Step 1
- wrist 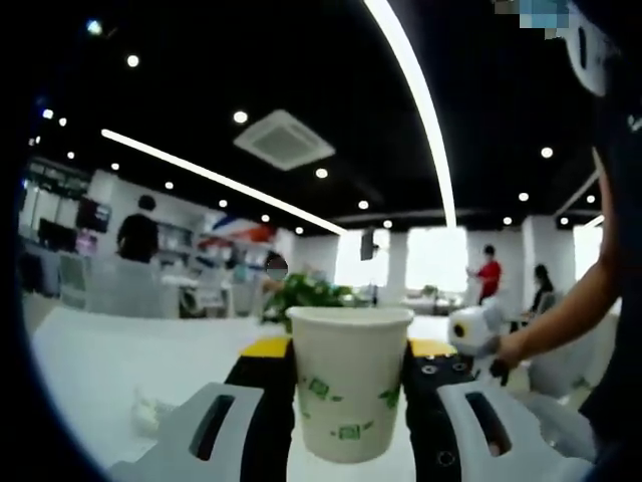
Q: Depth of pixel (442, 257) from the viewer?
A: About 17 ft.
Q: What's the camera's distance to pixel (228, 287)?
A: About 9 ft.
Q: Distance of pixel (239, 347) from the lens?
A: About 2 ft.
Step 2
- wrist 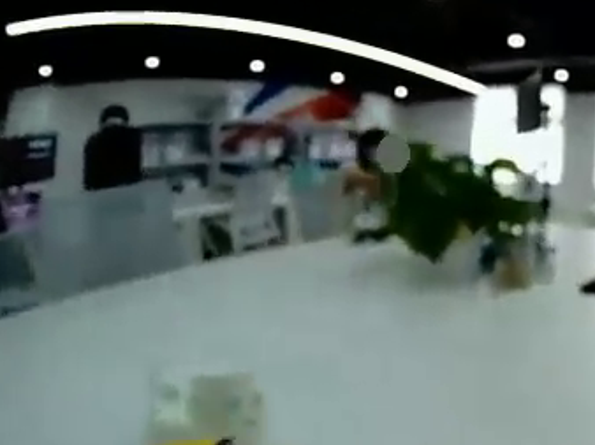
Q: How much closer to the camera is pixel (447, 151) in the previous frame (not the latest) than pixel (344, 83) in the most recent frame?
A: 13 ft.
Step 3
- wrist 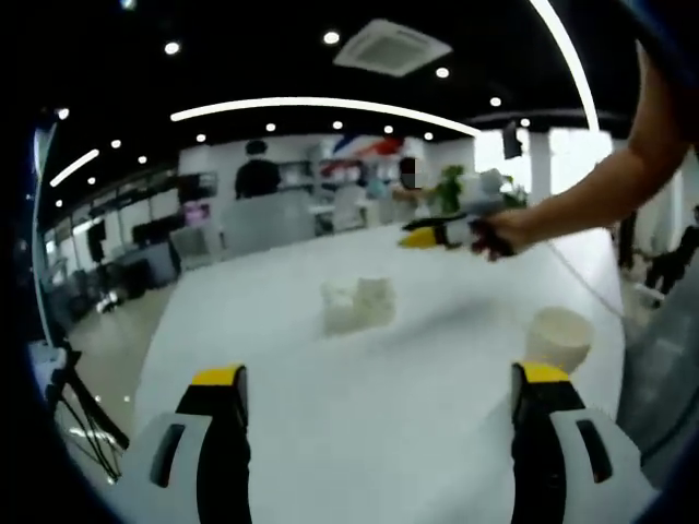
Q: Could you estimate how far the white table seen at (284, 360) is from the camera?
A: About 1 ft.
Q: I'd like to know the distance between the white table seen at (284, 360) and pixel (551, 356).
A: About 1 ft.
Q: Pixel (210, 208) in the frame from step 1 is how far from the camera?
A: About 15 ft.
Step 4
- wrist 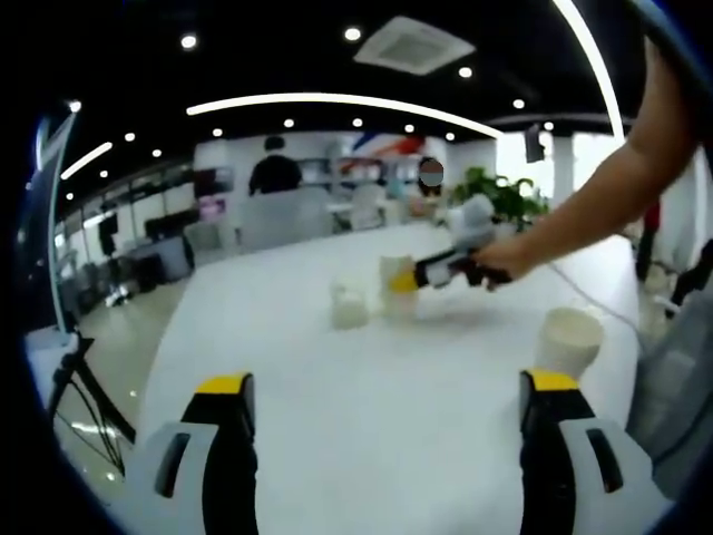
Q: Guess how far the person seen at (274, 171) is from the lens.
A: About 7 ft.
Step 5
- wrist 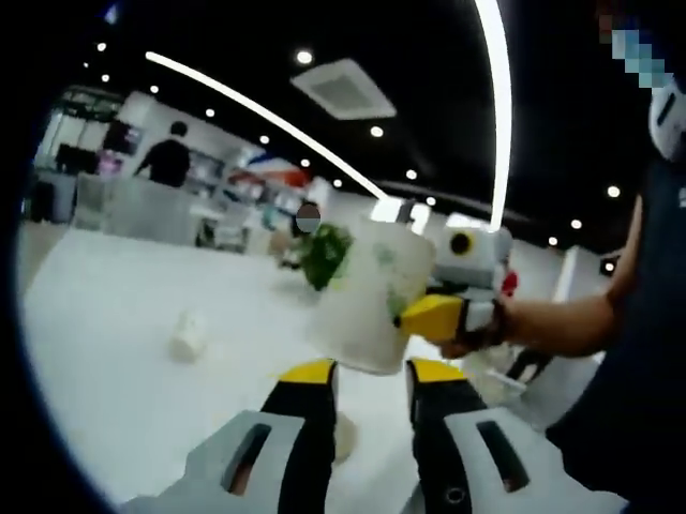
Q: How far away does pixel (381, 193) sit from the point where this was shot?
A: About 20 ft.
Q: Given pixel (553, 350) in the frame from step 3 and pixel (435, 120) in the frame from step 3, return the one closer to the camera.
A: Pixel (553, 350) in the frame from step 3.
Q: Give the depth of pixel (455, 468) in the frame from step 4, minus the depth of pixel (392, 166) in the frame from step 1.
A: -10 ft.
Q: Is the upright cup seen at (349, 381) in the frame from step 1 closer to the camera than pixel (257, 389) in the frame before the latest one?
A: Yes.
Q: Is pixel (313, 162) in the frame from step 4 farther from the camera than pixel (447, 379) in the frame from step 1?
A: Yes.
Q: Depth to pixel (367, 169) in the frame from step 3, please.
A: About 19 ft.
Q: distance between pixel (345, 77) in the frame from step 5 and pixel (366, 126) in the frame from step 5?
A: About 6 ft.
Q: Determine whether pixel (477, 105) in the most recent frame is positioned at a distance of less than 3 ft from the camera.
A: No.
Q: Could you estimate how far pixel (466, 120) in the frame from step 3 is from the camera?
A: About 15 ft.
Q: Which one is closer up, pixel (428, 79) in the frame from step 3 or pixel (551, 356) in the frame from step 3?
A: Pixel (551, 356) in the frame from step 3.
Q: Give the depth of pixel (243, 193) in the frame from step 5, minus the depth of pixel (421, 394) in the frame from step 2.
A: 14 ft.
